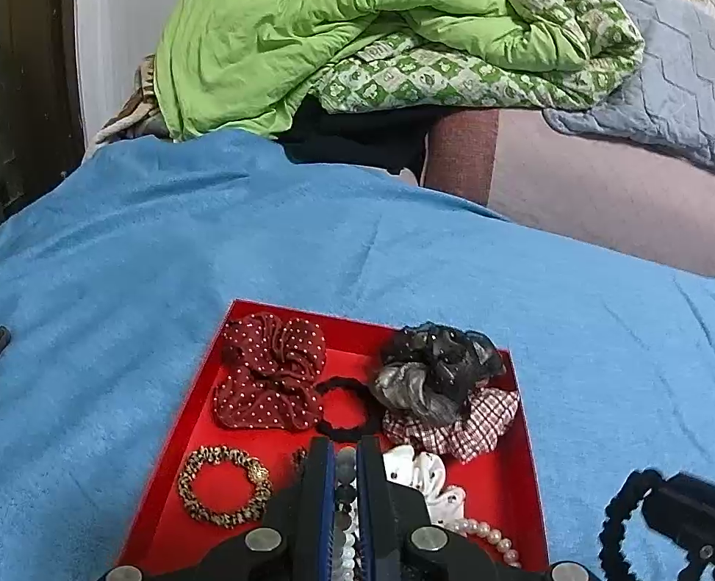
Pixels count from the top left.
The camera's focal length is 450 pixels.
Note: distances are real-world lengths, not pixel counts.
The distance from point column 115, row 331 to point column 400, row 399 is 0.253 metres.
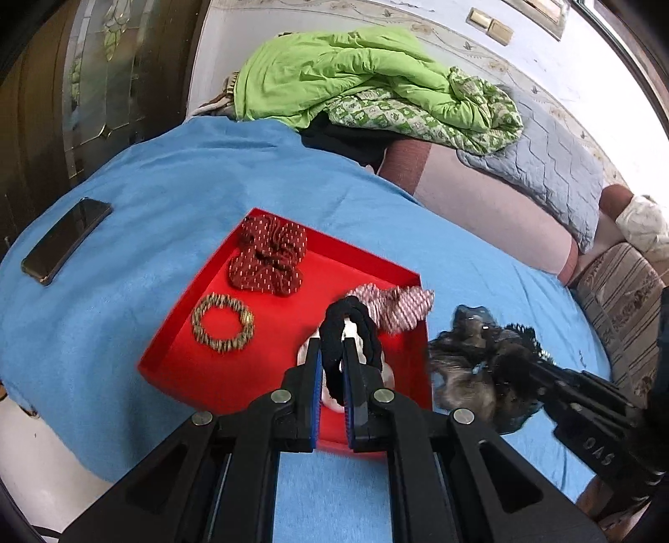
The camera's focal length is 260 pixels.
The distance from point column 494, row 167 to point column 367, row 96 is 0.402 metres.
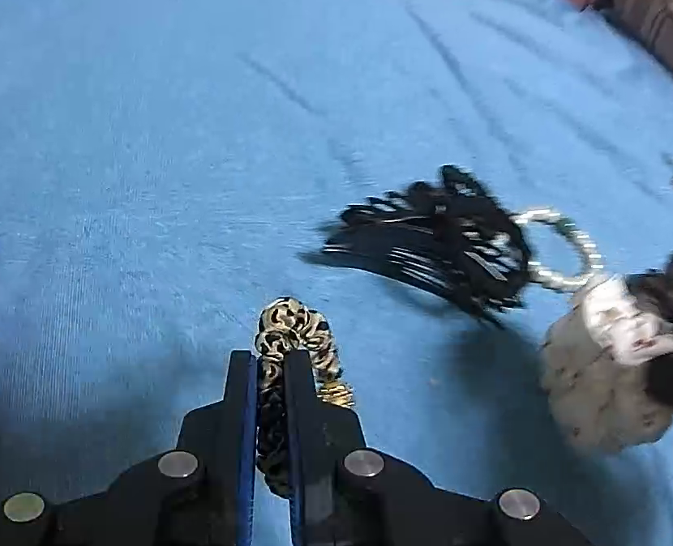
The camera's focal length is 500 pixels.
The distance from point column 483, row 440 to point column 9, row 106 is 0.357 metres.
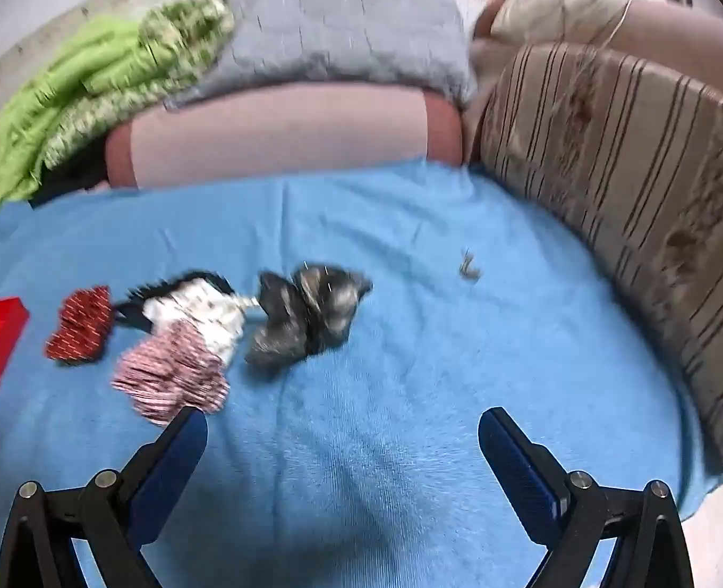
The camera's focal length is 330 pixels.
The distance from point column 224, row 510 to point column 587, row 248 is 0.567 metres.
